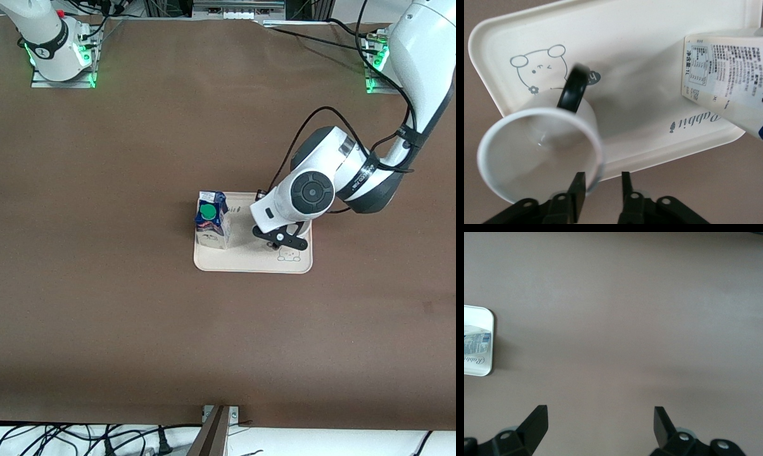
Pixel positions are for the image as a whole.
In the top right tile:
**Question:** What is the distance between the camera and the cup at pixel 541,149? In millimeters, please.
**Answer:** About 213 millimeters.

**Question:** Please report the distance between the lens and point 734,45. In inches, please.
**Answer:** About 5.6 inches.

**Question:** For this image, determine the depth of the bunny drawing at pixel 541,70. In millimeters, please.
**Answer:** About 196 millimeters.

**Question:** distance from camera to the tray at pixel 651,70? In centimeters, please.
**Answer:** About 21.4 centimeters.

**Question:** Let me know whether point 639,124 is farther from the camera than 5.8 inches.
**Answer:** Yep.

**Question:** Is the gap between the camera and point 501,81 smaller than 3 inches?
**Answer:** Nope.

